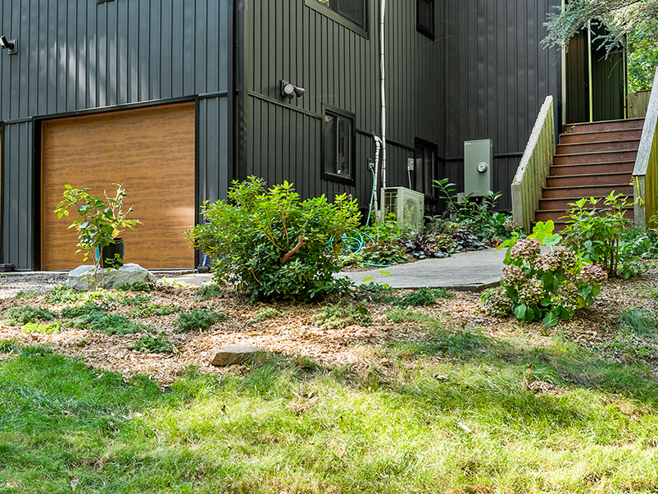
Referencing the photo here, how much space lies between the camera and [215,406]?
3840 millimetres

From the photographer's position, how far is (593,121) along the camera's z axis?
1373cm

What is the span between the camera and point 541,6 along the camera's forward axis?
1287cm

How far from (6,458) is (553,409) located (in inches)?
89.8

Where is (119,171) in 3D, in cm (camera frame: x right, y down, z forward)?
(-257, -93, 1007)

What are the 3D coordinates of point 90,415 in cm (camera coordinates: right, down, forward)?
(-108, 75, 377)

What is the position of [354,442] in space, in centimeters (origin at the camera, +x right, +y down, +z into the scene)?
(9, 76, 346)

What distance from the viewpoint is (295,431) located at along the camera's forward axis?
3571mm

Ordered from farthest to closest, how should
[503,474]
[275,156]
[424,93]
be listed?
[424,93] > [275,156] > [503,474]

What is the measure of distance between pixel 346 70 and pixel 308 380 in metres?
7.51

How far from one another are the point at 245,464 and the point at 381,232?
19.6 ft

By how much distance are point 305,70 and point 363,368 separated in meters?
6.62

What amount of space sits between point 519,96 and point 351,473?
10581 millimetres

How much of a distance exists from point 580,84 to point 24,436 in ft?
39.0

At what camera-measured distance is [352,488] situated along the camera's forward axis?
10.2ft

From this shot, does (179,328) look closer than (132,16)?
Yes

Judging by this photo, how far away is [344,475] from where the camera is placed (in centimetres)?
321

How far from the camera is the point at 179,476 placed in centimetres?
322

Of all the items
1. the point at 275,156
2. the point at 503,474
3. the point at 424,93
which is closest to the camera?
the point at 503,474

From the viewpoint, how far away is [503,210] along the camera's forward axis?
12.7 meters

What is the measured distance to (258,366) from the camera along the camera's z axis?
14.3 feet

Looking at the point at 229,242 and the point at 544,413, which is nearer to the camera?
the point at 544,413
